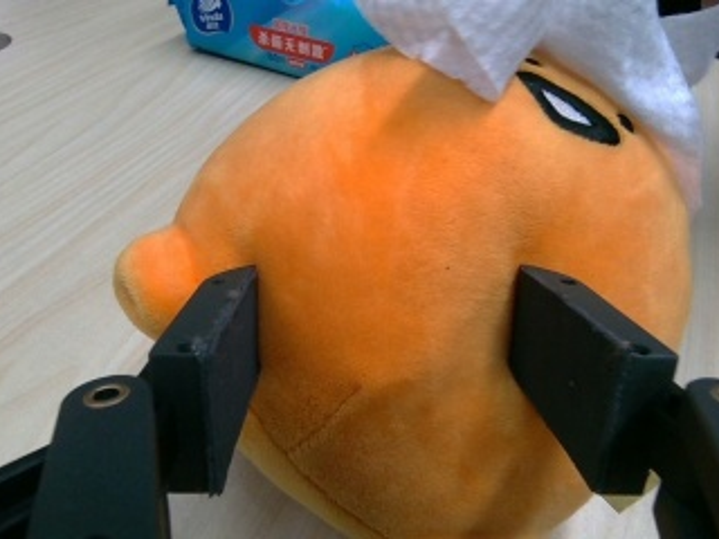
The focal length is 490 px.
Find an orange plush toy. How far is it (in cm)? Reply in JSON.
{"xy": [434, 185], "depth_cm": 10.6}
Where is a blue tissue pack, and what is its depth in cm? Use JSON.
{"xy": [288, 37], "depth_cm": 30.1}
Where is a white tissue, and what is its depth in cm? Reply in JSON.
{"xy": [643, 57], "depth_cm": 12.1}
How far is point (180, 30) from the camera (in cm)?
37.8
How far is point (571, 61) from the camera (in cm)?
12.2
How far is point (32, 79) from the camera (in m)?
0.32
